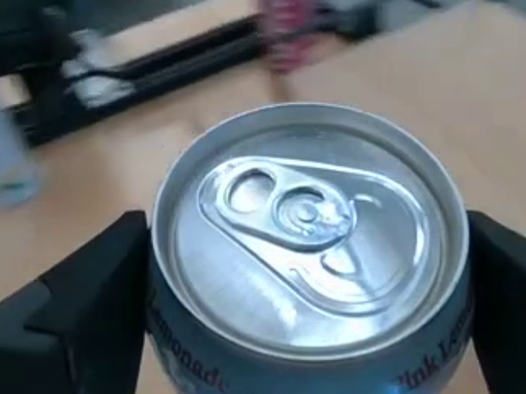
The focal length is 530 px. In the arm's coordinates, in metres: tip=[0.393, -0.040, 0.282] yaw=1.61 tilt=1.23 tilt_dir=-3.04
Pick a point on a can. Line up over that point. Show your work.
Can: pixel (310, 310)
Where the gripper would land: (306, 249)
Error right in the picture ≈ 0.000 m
Error up in the picture ≈ -0.023 m
Picture right, in the arm's axes = (cos(yaw), sin(yaw)) = (cos(1.61), sin(1.61)) = (-0.039, 0.999)
Picture up, in the arm's axes = (-sin(yaw), cos(yaw)) = (-0.999, -0.039)
Move = error right × picture right + error up × picture up = 0.000 × (-0.039, 0.999) + (-0.023) × (-0.999, -0.039) = (0.023, 0.001) m
Target = tip + move = (0.393, -0.040) + (0.023, 0.001) = (0.416, -0.039) m
Distance to move = √(0.023² + 0.001²) = 0.023 m
Already lined up (within 0.02 m)? 0.023 ≥ 0.02, so no
